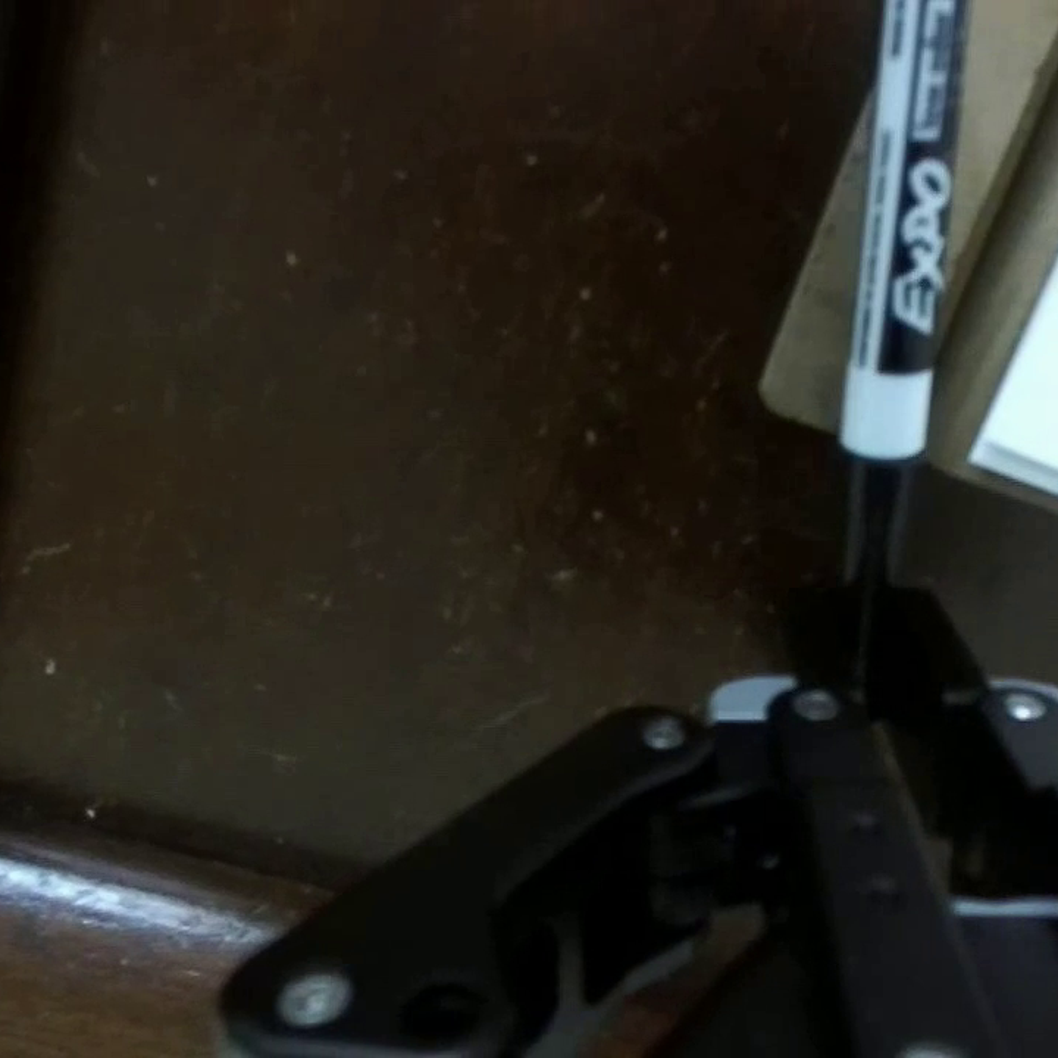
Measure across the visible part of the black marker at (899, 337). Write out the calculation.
True span ≈ 1.1 cm
Endpoints: (852, 333), (937, 342)
Span in the image = √((937 − 852)² + (342 − 333)²) = 85 px
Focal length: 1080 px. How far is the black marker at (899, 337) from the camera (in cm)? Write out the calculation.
Depth = focal length × true span ÷ span in the image = 1080 × 1.1 ÷ 85 = 14.0 cm
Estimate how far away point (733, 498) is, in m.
0.18
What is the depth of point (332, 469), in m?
0.17
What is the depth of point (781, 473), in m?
0.17
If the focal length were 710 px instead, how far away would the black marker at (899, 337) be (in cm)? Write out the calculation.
Depth = focal length × true span ÷ span in the image = 710 × 1.1 ÷ 85 = 9.2 cm
